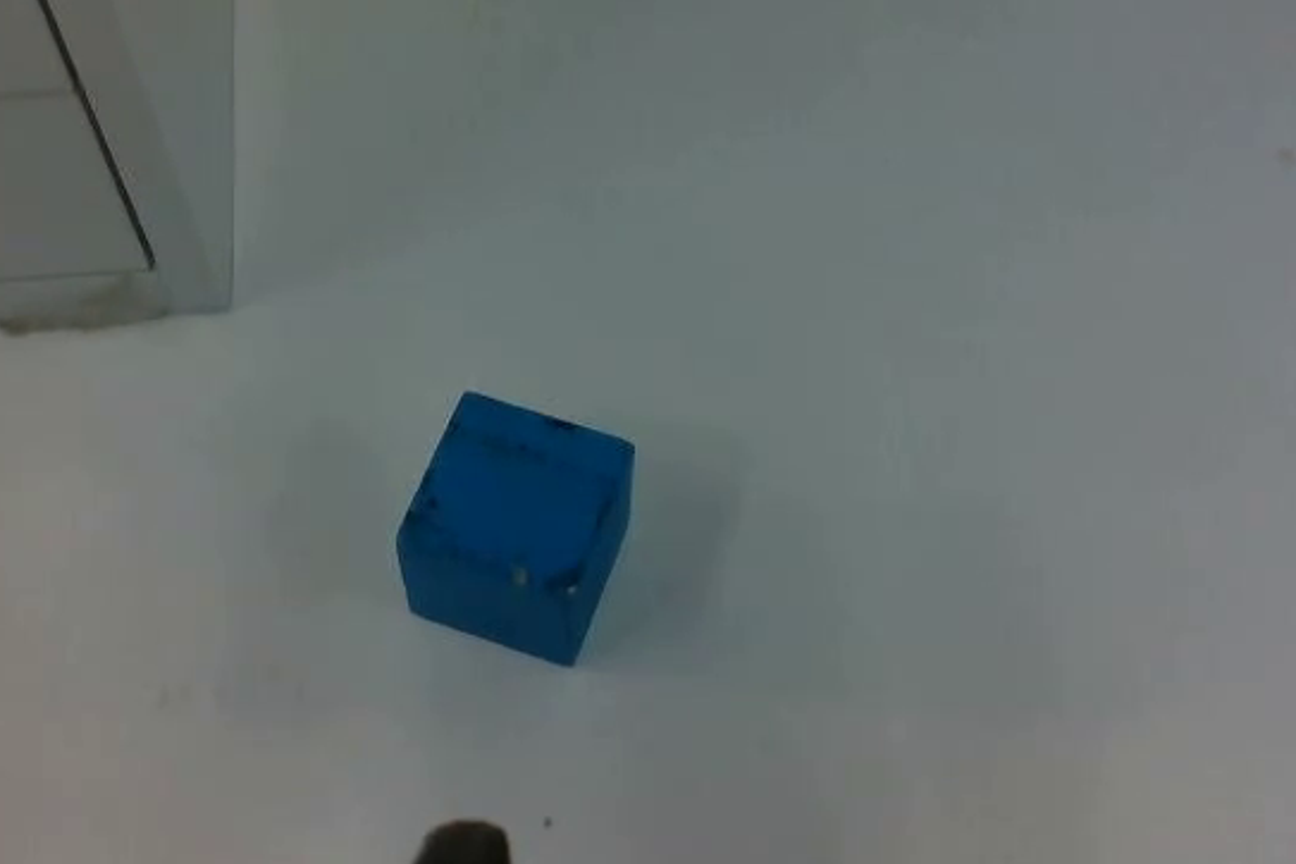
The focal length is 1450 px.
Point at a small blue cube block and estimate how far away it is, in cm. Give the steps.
Pixel: (511, 533)
Opposite edges: (477, 636), (550, 419)
Span in the image = sqrt((550 - 477)**2 + (636 - 419)**2) = 229 px
Actual span ~ 6.5 cm
Distance from the camera = focal length * actual span / span in the image = 1450 * 6.5 / 229 = 41.2 cm
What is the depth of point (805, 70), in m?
0.52
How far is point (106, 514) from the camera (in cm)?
43.5
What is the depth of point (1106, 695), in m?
0.41
